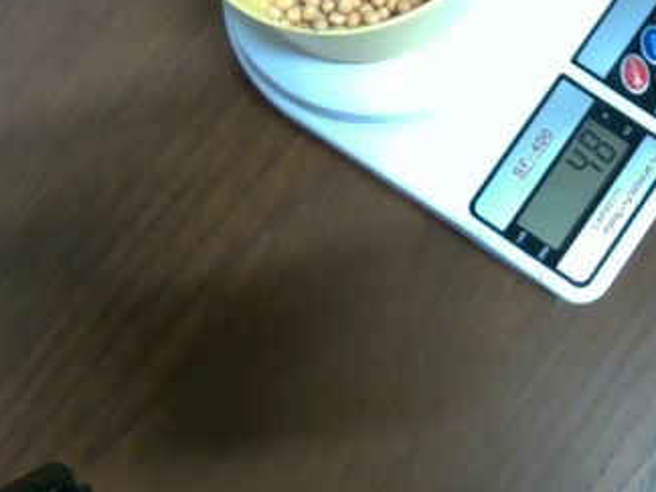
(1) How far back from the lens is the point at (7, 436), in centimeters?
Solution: Estimated at 30.4 centimeters.
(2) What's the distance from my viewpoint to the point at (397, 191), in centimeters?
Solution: Maybe 28.2 centimeters.
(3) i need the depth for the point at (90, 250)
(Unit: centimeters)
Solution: I'd estimate 31.4 centimeters.
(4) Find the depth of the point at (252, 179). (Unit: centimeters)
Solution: I'd say 30.2 centimeters.
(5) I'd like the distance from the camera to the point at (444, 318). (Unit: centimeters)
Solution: I'd say 26.5 centimeters.
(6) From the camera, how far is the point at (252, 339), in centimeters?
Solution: About 28.4 centimeters.
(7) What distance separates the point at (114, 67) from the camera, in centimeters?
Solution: It's about 33.4 centimeters away.
